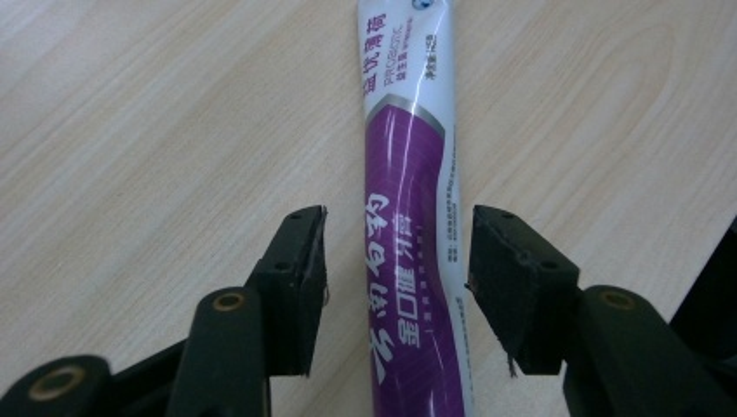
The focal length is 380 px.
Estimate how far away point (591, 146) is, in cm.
15.2
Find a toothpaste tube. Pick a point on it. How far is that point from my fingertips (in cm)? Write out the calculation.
Where the fingertips would meet: at (400, 233), depth ≈ 11.4 cm
Toothpaste tube: at (409, 252), depth ≈ 11.5 cm
Forward = object depth - fingertip depth = 11.5 - 11.4 = 0.1 cm
Right of the fingertips ≈ 0.3 cm
Down from the fingertips ≈ 0.6 cm
Distance = sqrt(forward^2 + right^2 + down^2) = sqrt(0.1^2 + 0.3^2 + 0.6^2) = 0.7 cm
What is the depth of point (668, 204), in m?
0.15
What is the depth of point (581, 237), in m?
0.14
